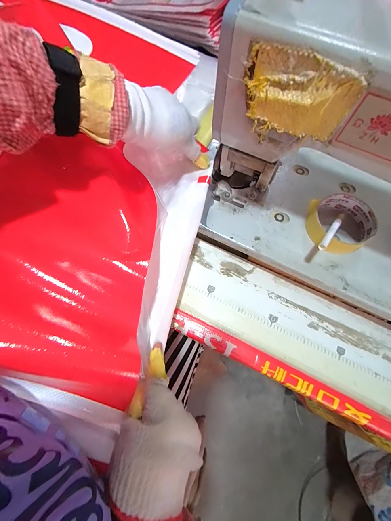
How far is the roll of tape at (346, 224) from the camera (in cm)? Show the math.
Opposite edges: (305, 224), (377, 224)
Actual span: about 10.2 cm
Span in the image = 377 - 305 = 72 px
Focal length: about 220 px
Depth = focal length * actual span / span in the image = 220 * 10.2 / 72 = 31.2 cm
